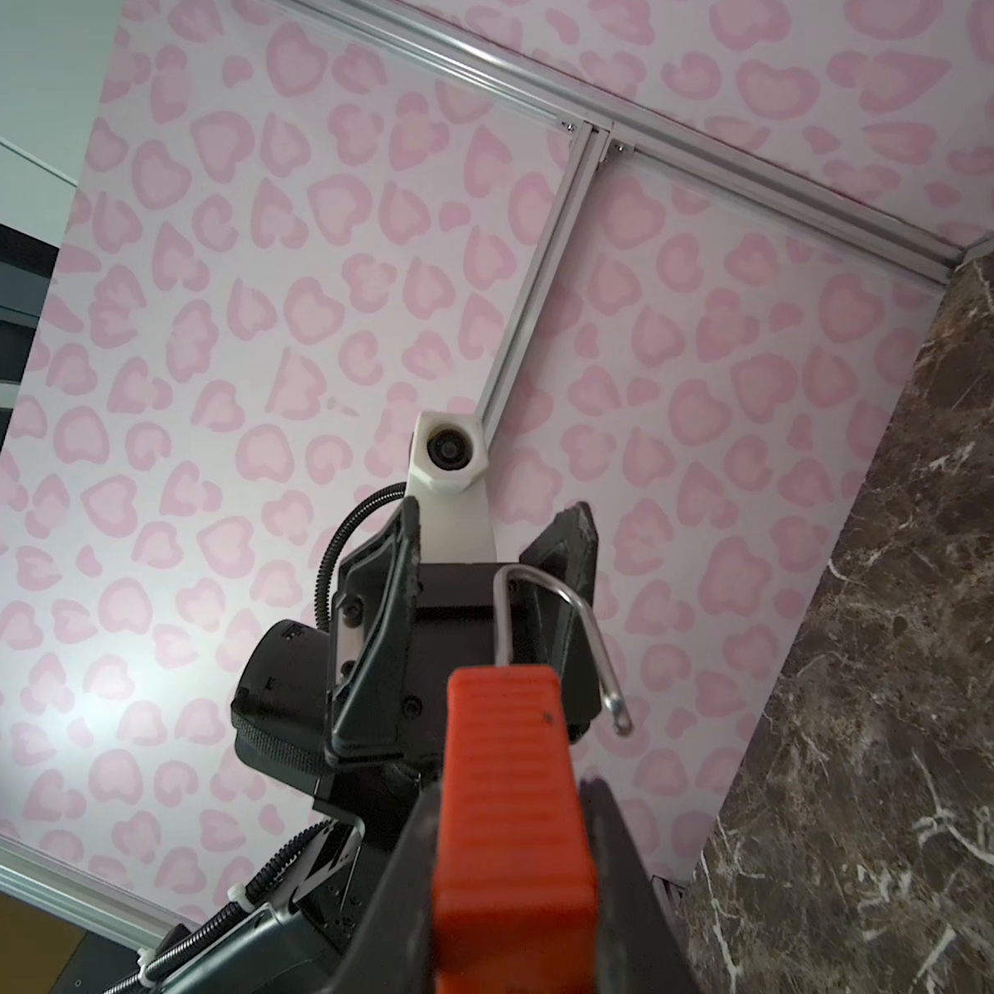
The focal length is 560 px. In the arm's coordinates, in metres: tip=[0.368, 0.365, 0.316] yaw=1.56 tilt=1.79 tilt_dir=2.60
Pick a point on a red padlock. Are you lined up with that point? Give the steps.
Red padlock: at (514, 775)
Spot straight below the gripper: right of the image
Offset right in the image ≈ 0.010 m (measured in the arm's xy plane; from this camera angle, the point appears left of the landing spot)
Offset up in the image ≈ -0.012 m
Image right, in the arm's axes = (cos(yaw), sin(yaw)) = (cos(1.56), sin(1.56)) = (0.011, 1.000)
Image up, in the arm's axes = (-sin(yaw), cos(yaw)) = (-1.000, 0.011)
Move = offset right × image right + offset up × image up = 0.010 × (0.011, 1.000) + (-0.012) × (-1.000, 0.011) = (0.012, 0.010) m
New position = tip + move = (0.368, 0.365) + (0.012, 0.010) = (0.380, 0.375) m
Length of the move = √(0.012² + 0.010²) = 0.016 m
Lined up (within 0.02 m)? 0.016 < 0.02, so yes
